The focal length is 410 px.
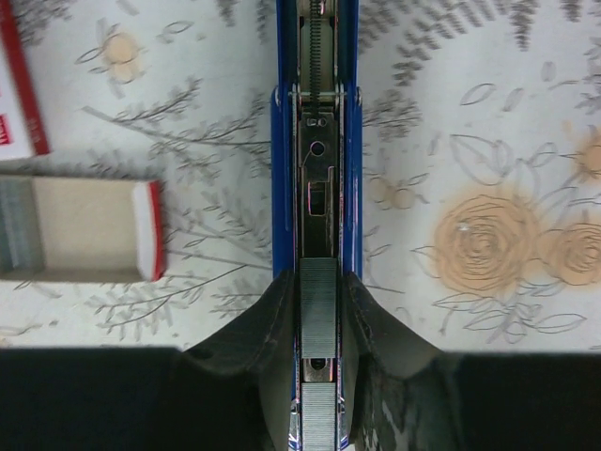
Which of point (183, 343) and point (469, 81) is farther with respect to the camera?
point (183, 343)

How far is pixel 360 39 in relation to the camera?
0.466 feet

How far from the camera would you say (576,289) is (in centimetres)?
15.9

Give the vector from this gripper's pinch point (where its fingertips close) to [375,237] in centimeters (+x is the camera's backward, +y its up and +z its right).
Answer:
(-0.9, 1.5, 2.2)

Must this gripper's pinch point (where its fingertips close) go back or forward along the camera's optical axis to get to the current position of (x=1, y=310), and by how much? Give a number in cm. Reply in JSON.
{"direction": "forward", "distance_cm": 2.3}

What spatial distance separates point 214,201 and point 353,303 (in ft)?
0.249

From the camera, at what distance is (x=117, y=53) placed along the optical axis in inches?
5.79

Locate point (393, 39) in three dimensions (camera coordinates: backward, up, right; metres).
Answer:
(-0.142, 0.065, 0.033)

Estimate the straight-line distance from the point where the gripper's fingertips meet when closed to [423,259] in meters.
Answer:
0.044

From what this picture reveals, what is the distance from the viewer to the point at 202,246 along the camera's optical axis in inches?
6.37

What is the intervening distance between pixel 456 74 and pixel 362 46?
0.117 feet

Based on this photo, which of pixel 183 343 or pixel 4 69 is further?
pixel 183 343

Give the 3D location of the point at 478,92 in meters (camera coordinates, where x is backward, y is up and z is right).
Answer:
(-0.144, 0.048, 0.065)

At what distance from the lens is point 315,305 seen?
0.128 meters

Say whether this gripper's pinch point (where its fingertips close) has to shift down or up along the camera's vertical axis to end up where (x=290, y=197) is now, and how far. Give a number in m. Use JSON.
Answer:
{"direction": "up", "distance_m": 0.029}

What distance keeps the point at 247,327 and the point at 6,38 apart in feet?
0.428

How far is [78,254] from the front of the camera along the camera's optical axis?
16.3 cm

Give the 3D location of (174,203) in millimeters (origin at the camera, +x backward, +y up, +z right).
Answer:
(-158, 8, -48)

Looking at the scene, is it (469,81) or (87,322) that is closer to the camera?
(469,81)

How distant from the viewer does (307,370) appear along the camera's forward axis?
0.433 ft

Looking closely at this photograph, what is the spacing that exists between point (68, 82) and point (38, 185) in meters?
0.040

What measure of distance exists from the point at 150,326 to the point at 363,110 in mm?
122

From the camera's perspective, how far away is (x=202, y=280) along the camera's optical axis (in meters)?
0.165

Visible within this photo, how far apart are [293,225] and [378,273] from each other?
5.1 centimetres

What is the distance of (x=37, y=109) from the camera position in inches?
5.97
